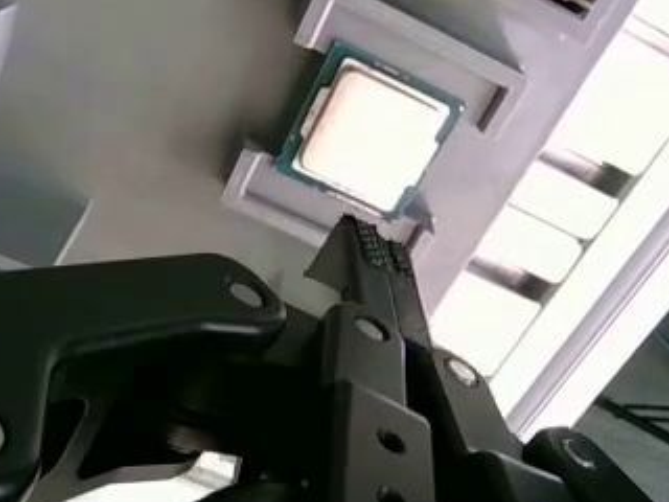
<question>Which is the far one, the spot at pixel (x=624, y=438) or the spot at pixel (x=496, y=51)?</question>
<answer>spot at pixel (x=624, y=438)</answer>
<question>How far away from the viewer does the cpu @ (x=366, y=134) sit in cm? Just the number.</question>
<answer>22</answer>
<question>Does the spot at pixel (x=649, y=264) lie farther from the camera than the spot at pixel (x=199, y=392)? (yes/no)</question>
<answer>Yes.</answer>
<question>I want to know how far the spot at pixel (x=343, y=356) is from the camera. Use cm. Just the number.</question>
<answer>11</answer>
<question>What's the distance to the spot at pixel (x=626, y=490) from the camera position in cm? Just the number.</question>
<answer>11</answer>
<question>Estimate the distance between the camera and the spot at pixel (x=19, y=452). Use cm. Just the number.</question>
<answer>7</answer>
